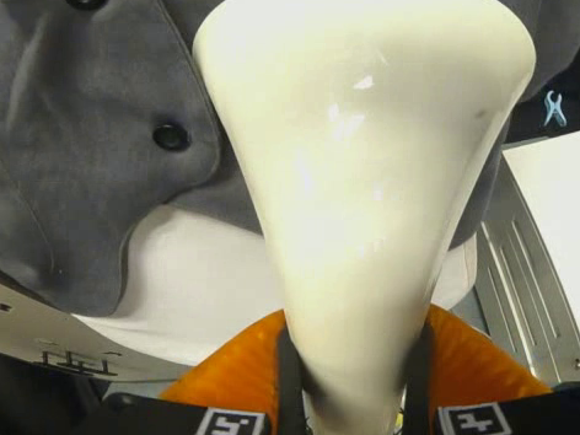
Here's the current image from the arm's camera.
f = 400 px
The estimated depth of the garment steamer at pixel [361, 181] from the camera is 11.1 cm.
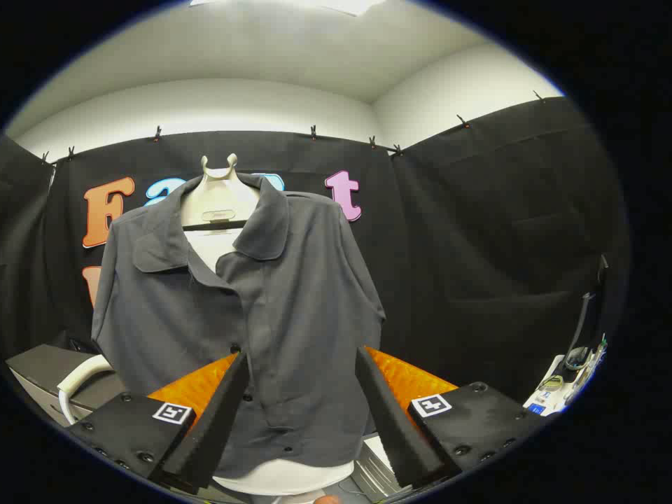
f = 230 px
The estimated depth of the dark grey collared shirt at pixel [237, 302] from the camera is 26.8 cm.
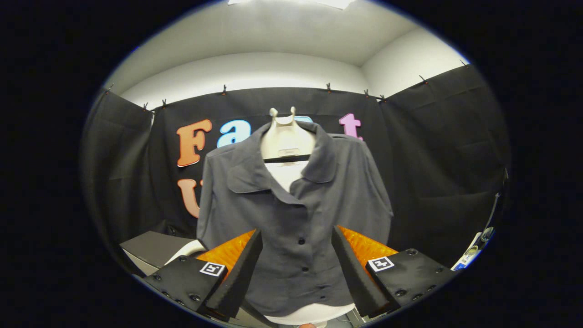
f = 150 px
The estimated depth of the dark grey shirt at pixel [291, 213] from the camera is 27.2 cm.
